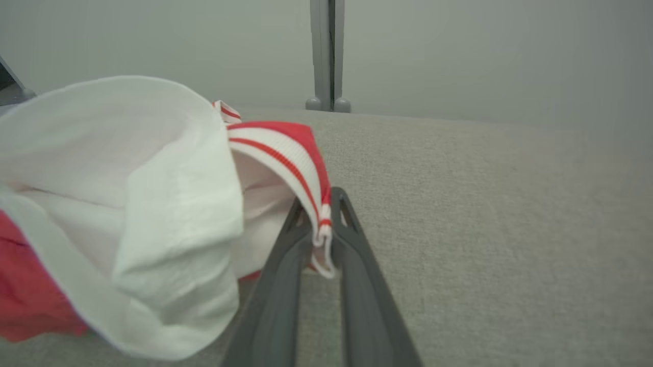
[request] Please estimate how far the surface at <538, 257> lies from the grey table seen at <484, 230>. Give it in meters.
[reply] About 0.034 meters.
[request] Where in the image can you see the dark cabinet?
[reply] Dark cabinet not found.
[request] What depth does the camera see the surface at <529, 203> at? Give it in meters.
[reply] About 0.189 meters.
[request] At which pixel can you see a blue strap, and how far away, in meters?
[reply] Not in this picture.
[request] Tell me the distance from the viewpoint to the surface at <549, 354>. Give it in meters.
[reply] About 0.118 meters.
